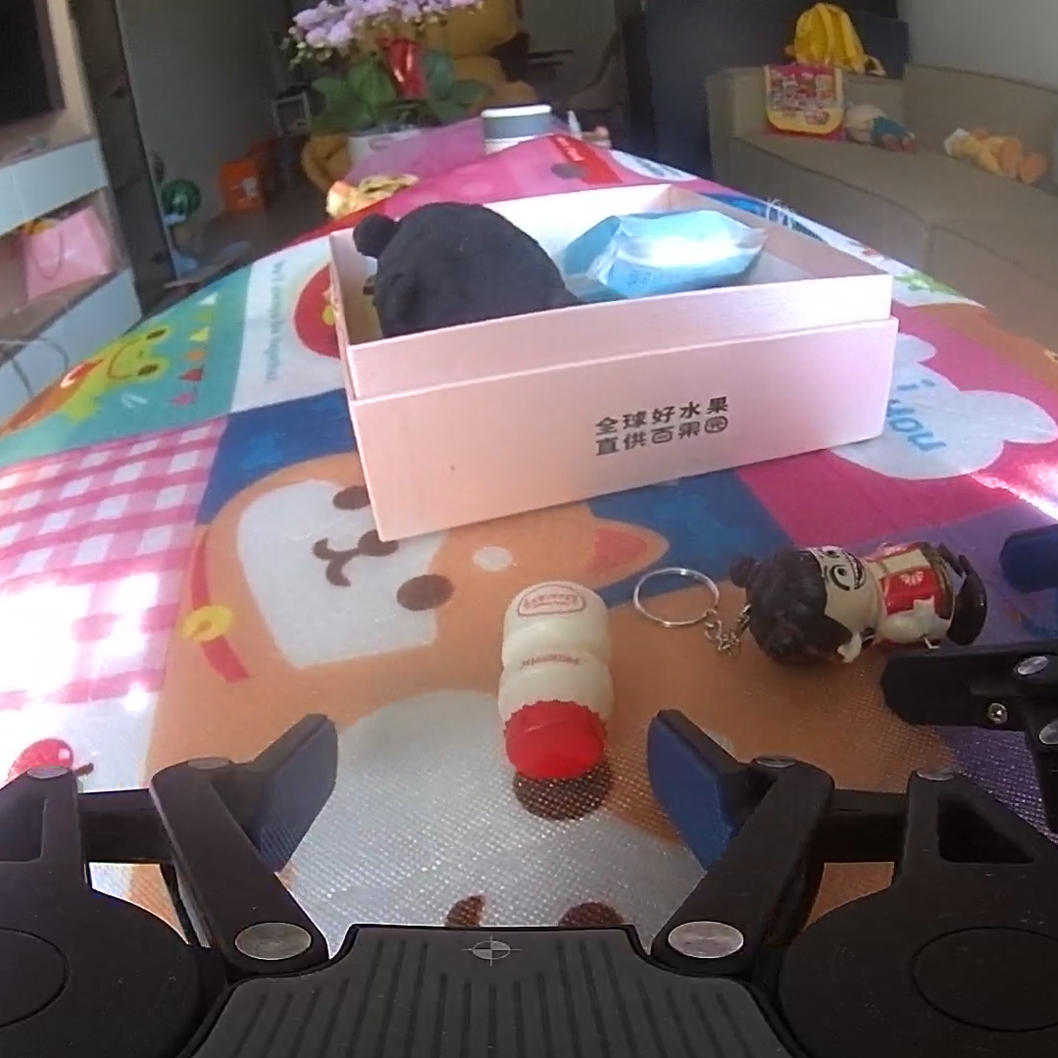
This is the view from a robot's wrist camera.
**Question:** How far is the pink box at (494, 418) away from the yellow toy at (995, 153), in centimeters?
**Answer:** approximately 177.6cm

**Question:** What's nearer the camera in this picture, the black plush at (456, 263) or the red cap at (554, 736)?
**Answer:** the red cap

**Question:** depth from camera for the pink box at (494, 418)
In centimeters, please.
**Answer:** approximately 22.1cm

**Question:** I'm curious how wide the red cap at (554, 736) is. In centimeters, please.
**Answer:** approximately 2.2cm

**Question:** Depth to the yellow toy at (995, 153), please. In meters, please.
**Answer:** approximately 1.214m

